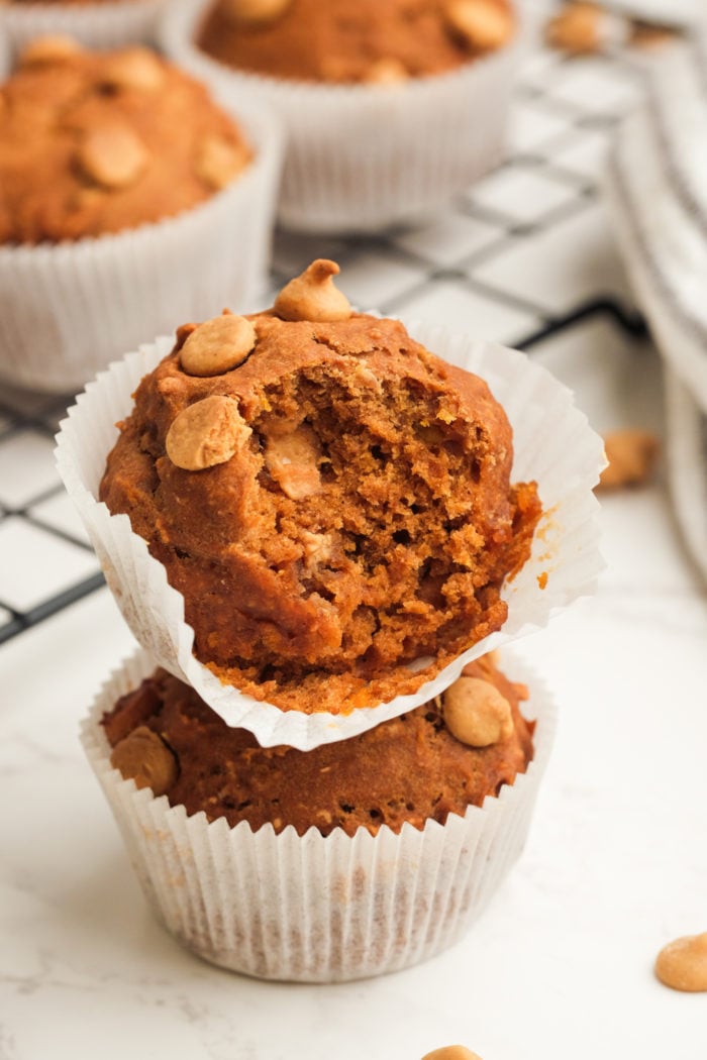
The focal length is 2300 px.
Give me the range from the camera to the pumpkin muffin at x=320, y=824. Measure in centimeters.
approx. 33.8 cm

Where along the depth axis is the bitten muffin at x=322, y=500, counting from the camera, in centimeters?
approx. 33.3 cm

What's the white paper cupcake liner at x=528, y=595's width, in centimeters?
approx. 7.4 cm

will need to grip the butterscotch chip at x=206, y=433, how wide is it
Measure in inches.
approx. 0.5 in

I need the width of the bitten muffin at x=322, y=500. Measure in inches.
approx. 2.4 in

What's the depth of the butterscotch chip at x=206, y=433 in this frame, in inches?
approx. 12.6 in

